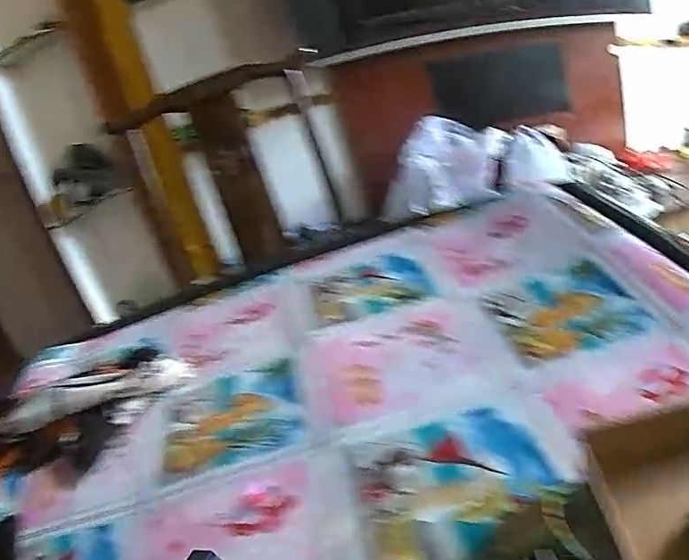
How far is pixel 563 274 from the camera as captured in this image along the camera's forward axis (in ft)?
1.616

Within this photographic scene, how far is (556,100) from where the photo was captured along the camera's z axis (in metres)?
1.765

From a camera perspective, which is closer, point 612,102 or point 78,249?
point 78,249

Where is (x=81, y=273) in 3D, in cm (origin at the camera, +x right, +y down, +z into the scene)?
(-74.9, -5.3, 145.2)

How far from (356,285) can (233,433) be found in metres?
0.227

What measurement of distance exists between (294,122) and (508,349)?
1.347 m

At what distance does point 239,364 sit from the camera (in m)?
0.510

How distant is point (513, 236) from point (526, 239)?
17mm

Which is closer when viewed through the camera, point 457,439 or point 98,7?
point 457,439

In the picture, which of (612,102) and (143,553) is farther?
(612,102)

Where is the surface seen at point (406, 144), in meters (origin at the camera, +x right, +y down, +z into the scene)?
(0.187, -0.437, 1.700)

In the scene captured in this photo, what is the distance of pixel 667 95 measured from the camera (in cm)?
187.8

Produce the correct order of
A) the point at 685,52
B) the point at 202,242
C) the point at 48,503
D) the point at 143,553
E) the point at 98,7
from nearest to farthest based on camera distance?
the point at 143,553 < the point at 48,503 < the point at 98,7 < the point at 202,242 < the point at 685,52

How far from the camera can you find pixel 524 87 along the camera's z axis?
1.718 m

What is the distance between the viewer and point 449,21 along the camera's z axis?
1.475m

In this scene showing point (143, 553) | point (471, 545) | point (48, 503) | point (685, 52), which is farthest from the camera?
point (685, 52)

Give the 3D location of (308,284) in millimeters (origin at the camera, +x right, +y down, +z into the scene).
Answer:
(-40, 4, 620)

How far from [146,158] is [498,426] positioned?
1028 mm

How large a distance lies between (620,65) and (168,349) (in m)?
1.921

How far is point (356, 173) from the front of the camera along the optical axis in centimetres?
170.2

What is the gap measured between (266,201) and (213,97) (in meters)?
0.257

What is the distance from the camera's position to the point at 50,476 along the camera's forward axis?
43.6 cm

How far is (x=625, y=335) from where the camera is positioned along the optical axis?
39.6cm
